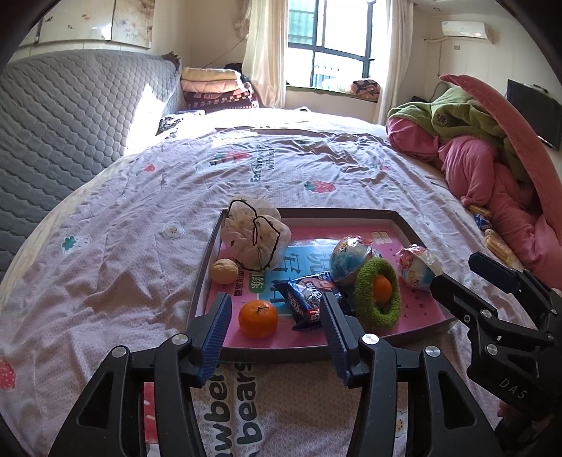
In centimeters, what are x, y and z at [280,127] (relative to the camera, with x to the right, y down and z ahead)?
(1.5, -51.9, 89.2)

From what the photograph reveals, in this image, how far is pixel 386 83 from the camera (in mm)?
2010

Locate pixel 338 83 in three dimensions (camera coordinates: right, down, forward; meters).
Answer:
(0.939, -2.423, 2.585)

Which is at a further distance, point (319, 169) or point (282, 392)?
point (319, 169)

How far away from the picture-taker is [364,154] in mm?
662

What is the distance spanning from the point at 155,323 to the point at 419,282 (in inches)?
12.45

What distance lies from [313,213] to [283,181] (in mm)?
159

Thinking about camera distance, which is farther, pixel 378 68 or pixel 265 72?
pixel 378 68

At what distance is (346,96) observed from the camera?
2302mm

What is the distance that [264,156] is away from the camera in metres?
0.577

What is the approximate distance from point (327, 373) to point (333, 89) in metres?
3.554

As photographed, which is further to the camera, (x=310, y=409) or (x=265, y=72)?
(x=265, y=72)

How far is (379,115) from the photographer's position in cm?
235.2

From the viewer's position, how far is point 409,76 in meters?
1.965

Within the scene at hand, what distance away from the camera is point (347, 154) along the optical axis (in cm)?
63.9

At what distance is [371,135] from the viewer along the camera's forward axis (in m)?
0.855

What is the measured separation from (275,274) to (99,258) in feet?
0.926
